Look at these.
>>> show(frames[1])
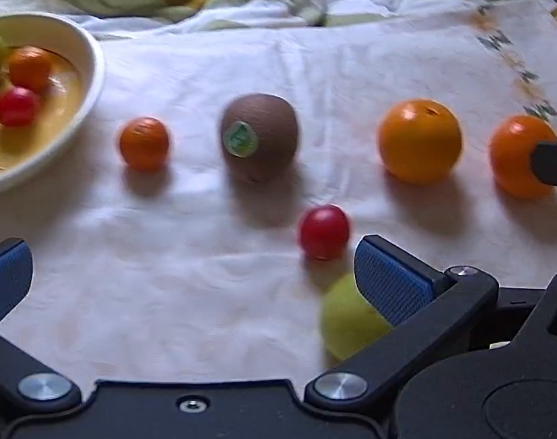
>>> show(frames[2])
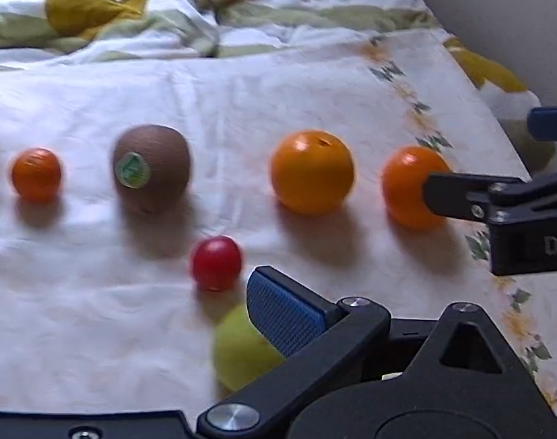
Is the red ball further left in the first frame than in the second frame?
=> No.
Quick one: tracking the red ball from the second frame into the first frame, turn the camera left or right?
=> Right.
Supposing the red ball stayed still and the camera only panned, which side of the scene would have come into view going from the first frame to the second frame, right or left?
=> Right.
